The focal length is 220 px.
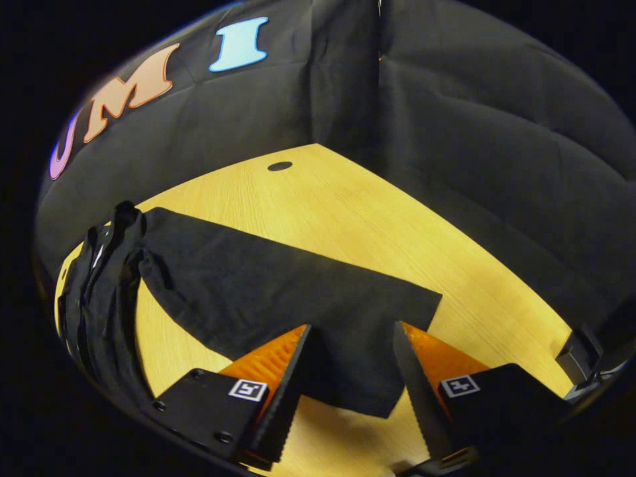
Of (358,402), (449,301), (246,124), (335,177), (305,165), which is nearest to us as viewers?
(358,402)

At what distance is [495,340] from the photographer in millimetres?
113

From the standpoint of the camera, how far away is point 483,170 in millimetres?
477

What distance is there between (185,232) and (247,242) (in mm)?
127

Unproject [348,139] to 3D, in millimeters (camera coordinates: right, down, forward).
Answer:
(90, -378, 659)

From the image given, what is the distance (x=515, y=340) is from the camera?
0.346 ft

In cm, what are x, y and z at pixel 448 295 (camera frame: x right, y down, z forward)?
(11.3, 5.4, 15.9)

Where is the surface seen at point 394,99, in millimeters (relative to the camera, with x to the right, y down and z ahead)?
(227, -534, 552)

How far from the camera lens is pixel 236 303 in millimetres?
181

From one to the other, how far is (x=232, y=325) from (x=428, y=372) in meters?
0.153

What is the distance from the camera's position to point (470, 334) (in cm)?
12.4

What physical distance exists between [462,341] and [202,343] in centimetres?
21.2

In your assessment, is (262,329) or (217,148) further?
(217,148)

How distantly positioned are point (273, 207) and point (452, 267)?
0.778 feet

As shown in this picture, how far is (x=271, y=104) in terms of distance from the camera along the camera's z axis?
0.499 m

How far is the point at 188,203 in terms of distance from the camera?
376mm

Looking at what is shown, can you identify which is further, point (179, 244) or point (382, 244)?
point (179, 244)

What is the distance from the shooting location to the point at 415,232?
0.230m

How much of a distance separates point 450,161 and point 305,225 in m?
0.579

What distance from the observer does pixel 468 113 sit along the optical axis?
40.3 cm

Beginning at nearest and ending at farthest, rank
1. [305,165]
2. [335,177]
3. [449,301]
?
[449,301] → [335,177] → [305,165]

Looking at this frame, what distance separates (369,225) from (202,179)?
45.7 centimetres
